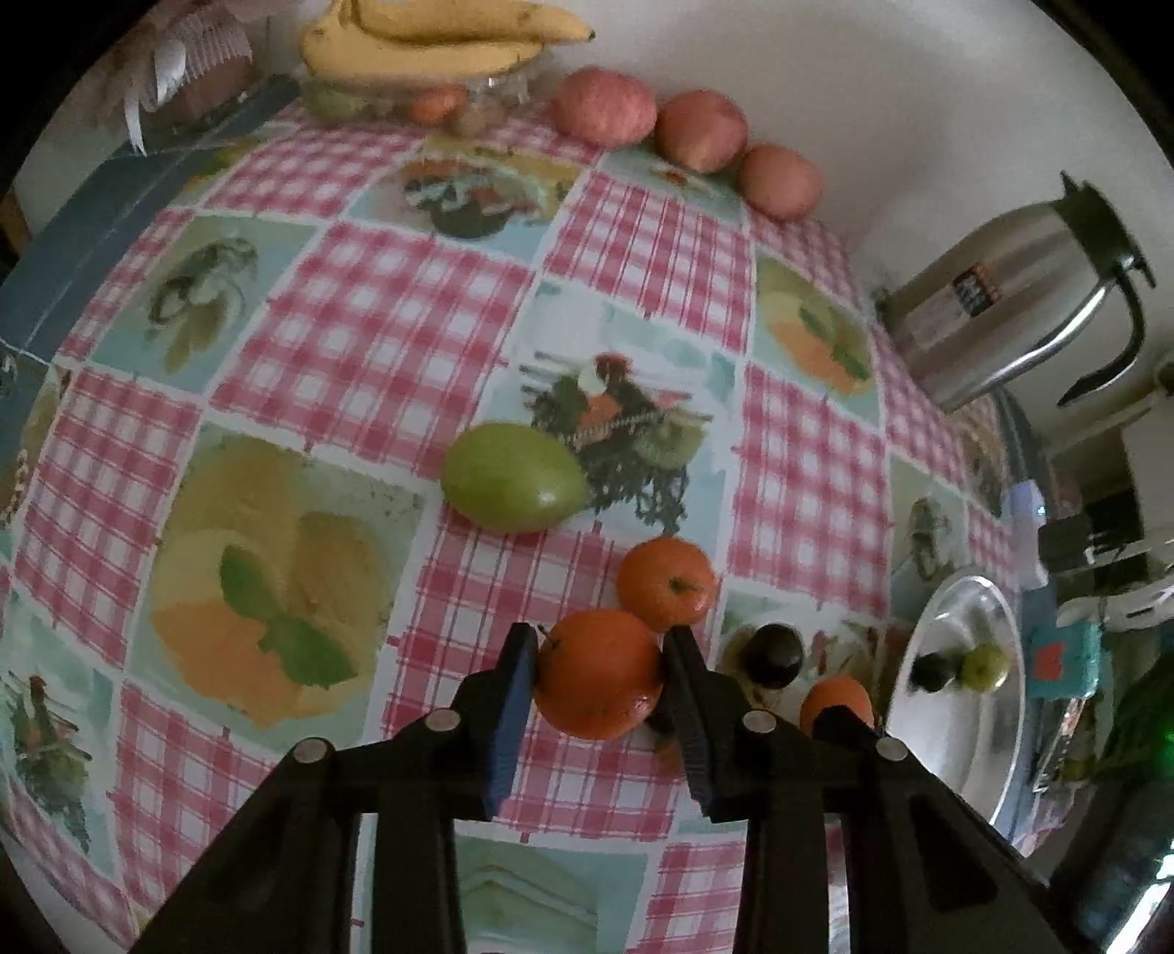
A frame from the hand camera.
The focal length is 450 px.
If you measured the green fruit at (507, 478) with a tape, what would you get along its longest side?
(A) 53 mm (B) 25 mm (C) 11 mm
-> A
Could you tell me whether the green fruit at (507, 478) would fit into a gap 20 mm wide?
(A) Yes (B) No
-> B
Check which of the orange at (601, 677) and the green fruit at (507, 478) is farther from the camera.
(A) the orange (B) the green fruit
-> B
